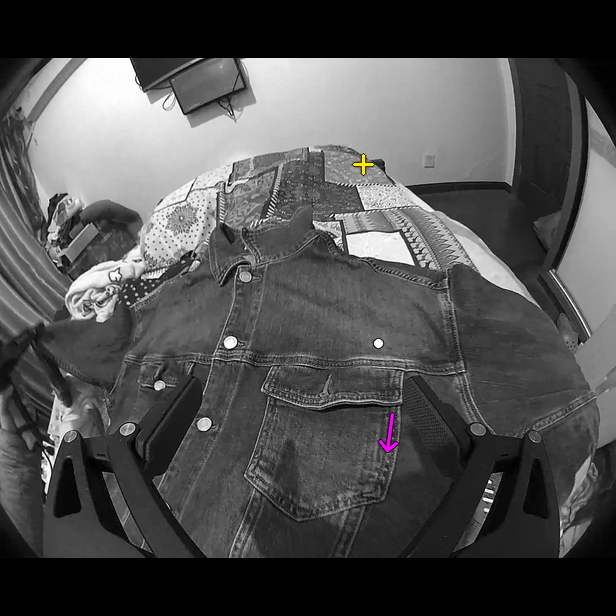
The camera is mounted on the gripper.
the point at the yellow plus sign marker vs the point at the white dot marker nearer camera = point at the white dot marker
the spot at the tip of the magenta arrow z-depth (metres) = 0.151
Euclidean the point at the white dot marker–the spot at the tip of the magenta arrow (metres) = 0.109
